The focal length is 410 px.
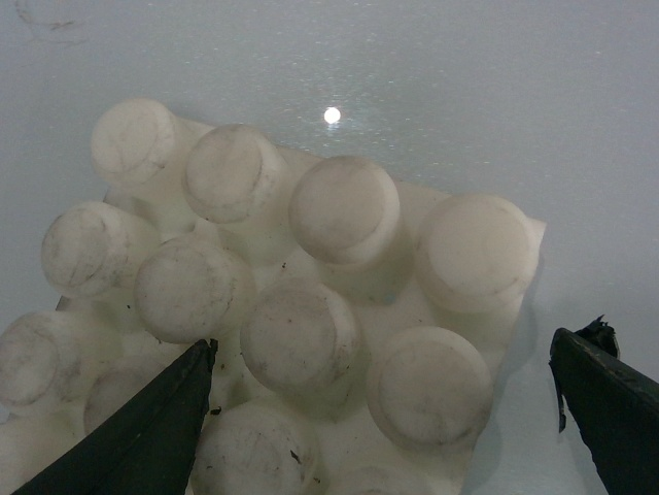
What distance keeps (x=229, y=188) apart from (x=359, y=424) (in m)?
0.068

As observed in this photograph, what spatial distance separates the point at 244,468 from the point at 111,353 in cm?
5.5

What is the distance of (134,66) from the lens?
15.6cm

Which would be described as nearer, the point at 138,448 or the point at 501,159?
the point at 138,448

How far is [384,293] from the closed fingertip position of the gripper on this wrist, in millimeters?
15

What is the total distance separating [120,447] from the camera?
6.6 centimetres

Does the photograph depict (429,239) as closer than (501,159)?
Yes

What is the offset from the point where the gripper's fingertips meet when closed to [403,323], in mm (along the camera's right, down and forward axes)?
(11, -5, 4)

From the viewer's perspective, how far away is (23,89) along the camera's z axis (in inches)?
6.55

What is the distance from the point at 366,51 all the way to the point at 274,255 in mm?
76

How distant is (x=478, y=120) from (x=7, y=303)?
18.2 centimetres

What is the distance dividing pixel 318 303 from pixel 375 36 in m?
0.094

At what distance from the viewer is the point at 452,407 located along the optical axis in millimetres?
83

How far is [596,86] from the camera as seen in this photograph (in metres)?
0.118

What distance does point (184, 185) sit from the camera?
0.354 ft

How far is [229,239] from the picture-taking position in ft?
0.385

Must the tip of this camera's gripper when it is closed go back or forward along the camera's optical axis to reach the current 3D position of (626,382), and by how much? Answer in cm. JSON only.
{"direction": "back", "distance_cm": 2.3}

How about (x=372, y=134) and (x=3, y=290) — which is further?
(x=3, y=290)

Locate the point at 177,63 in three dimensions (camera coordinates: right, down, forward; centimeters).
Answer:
(-5.7, -7.0, 15.1)

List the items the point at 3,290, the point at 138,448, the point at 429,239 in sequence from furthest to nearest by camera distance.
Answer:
the point at 3,290 > the point at 429,239 > the point at 138,448

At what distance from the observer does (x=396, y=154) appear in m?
0.129

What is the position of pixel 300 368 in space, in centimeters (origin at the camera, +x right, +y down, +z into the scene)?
(-0.7, 2.6, 9.2)

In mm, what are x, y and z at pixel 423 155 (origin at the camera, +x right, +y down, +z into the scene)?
(29, -30, 127)

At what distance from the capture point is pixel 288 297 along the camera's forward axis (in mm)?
95

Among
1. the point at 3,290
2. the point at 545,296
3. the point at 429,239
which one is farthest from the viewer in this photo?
the point at 3,290

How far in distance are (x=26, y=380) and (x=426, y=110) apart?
0.451ft

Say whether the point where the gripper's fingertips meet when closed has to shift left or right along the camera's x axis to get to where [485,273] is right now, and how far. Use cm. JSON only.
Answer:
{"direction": "right", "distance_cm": 2.5}
